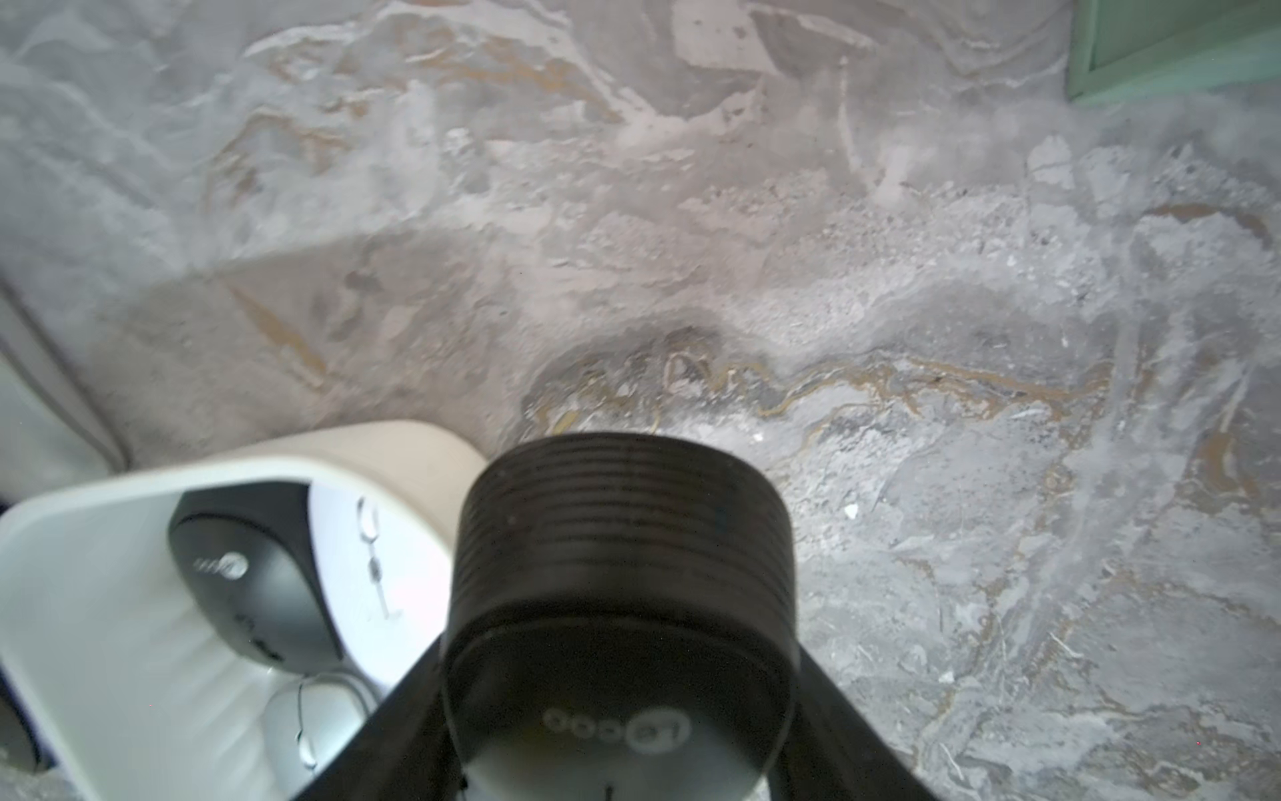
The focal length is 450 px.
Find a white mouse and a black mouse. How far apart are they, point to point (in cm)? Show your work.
White mouse: at (384, 563), depth ≈ 16.7 cm
Black mouse: at (237, 529), depth ≈ 16.3 cm
Offset across the image ≈ 5.3 cm
Depth offset = 16.7 - 16.3 = 0.4 cm
Total distance = √(offset across the image² + depth offset²) = √(5.3² + 0.4²) = 5.3 cm
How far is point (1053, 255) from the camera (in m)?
0.145
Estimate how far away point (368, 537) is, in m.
0.165
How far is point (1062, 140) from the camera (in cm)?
13.7
